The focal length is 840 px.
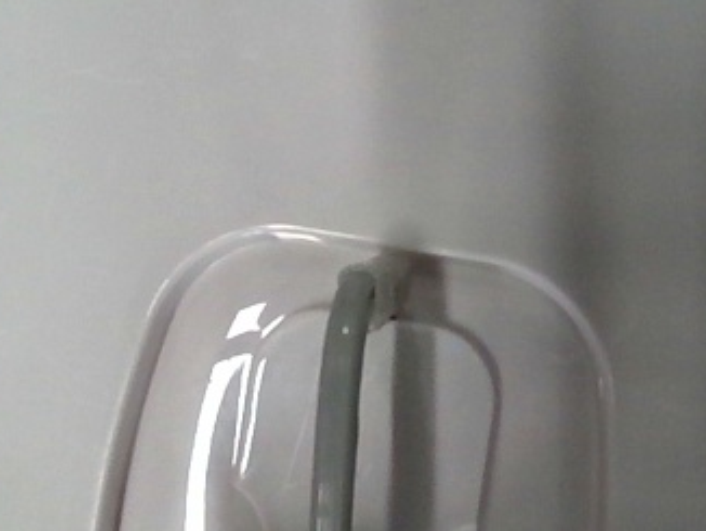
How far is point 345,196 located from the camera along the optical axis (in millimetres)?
170

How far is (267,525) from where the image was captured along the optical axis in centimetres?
16.7

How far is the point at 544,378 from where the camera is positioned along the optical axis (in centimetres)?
16.2

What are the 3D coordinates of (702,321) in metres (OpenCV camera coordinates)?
(0.068, 0.011, 0.159)

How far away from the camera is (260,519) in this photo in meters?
0.168

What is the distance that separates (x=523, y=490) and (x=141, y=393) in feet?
0.262

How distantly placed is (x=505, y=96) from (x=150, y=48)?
0.074 metres

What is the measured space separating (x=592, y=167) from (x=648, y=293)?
0.027 meters

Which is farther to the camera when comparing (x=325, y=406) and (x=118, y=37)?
(x=118, y=37)

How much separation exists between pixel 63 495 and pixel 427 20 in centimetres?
12.2

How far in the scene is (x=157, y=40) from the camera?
17.7cm

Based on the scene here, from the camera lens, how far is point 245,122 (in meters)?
0.174

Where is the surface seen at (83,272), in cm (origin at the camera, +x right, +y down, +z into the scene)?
(-5.6, 0.1, 17.8)

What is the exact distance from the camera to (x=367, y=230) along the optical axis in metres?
0.170

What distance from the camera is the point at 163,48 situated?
6.96 inches

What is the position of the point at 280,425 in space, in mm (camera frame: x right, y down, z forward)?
(-14, 32, 169)

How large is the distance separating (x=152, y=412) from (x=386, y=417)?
4.9 centimetres

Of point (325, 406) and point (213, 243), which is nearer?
point (325, 406)

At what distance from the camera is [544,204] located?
164 millimetres

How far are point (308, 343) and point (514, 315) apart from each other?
4.1cm
